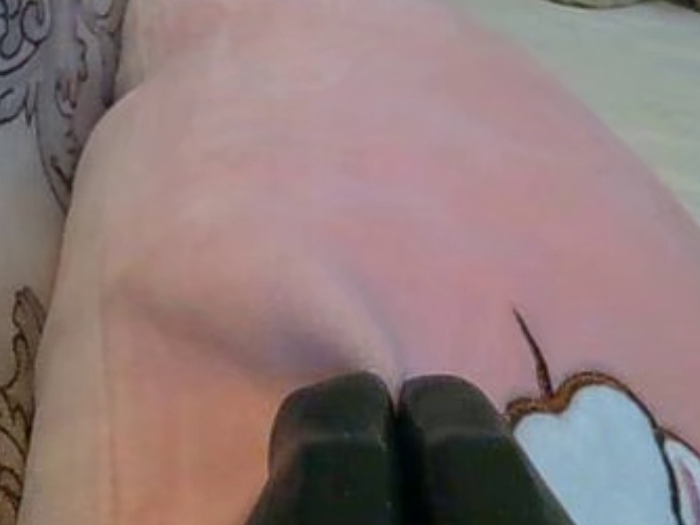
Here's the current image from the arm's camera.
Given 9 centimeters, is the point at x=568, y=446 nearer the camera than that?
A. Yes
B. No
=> B. No
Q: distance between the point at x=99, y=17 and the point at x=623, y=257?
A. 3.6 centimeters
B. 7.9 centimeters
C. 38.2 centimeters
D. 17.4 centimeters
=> D. 17.4 centimeters
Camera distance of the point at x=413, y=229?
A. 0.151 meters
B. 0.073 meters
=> A. 0.151 meters
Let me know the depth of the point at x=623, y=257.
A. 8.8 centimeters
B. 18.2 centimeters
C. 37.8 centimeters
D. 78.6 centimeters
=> B. 18.2 centimeters
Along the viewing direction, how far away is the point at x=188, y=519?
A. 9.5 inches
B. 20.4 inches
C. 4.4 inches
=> C. 4.4 inches
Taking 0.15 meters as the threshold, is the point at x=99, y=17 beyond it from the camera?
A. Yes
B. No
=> A. Yes
